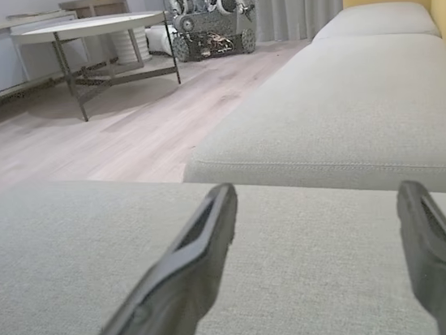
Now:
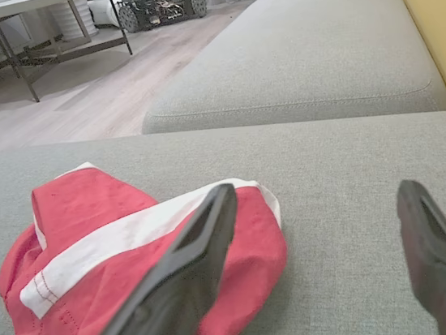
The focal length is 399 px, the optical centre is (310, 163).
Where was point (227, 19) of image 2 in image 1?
[274, 59]
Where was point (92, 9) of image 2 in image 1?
[148, 36]
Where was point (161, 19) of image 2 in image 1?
[212, 51]
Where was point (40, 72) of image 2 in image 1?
[92, 92]
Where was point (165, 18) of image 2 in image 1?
[215, 51]
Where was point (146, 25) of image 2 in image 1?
[196, 56]
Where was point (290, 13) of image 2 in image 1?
[341, 64]
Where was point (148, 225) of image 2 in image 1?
hidden
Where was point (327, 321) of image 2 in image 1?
out of view
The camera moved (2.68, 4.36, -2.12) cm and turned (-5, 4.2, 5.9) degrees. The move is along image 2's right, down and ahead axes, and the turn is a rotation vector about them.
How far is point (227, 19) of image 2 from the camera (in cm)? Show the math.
Same point in image 1: (274, 59)
Lens distortion: small
Without the rotation = (274, 59) rotated by (5, -4.2, -5.9) degrees = (230, 26)
Parallax in y = 26 - 19 = 7 px, too small to triangulate
Depth ≈ 308.5 cm
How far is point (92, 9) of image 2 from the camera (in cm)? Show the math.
Same point in image 1: (148, 36)
Lens distortion: small
Without the rotation = (148, 36) rotated by (5, -4.2, -5.9) degrees = (92, 12)
Parallax in y = 12 - 9 = 3 px, too small to triangulate
Depth ≈ 339.8 cm
